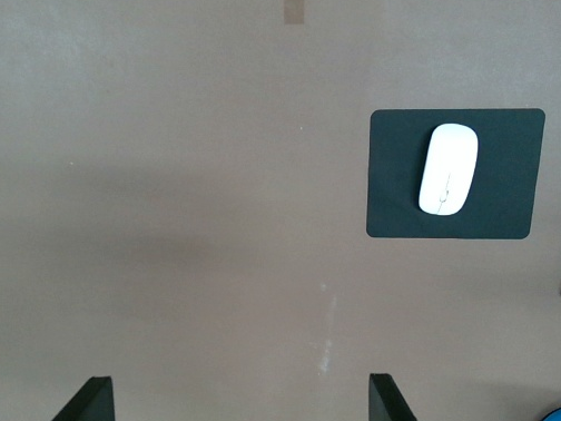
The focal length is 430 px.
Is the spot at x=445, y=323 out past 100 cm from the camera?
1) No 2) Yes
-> 1
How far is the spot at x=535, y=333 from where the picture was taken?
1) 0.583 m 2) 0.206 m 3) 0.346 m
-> 1
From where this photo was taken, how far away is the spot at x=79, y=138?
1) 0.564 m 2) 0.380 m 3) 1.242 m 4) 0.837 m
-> 1
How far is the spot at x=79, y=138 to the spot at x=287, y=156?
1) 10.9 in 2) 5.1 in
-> 1
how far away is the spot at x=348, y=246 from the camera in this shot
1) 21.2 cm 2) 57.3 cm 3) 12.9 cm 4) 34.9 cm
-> 2
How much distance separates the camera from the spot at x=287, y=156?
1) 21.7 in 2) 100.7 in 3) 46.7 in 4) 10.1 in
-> 1
